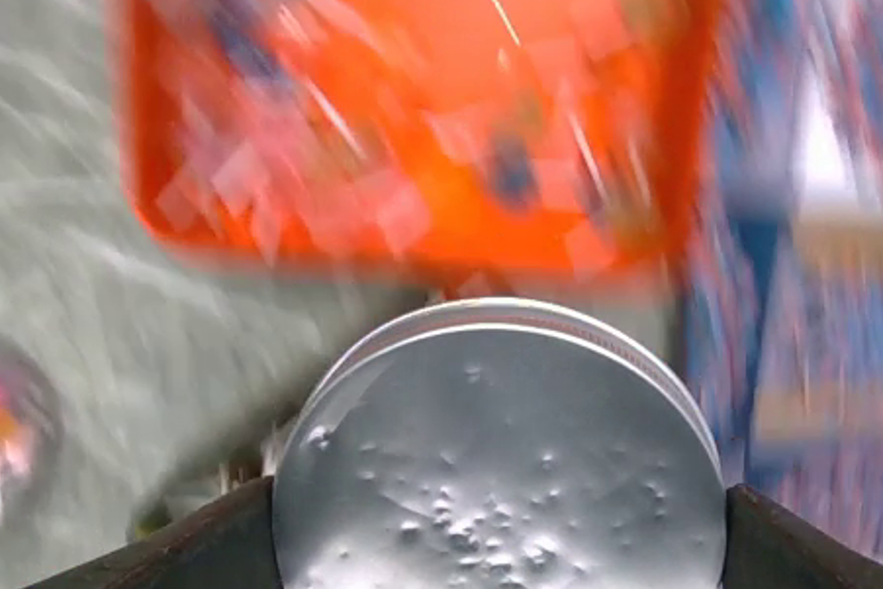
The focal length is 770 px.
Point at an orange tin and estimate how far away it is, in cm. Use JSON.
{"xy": [421, 106], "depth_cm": 28.3}
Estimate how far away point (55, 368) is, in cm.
30.8
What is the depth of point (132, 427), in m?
0.321
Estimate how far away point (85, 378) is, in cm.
31.1
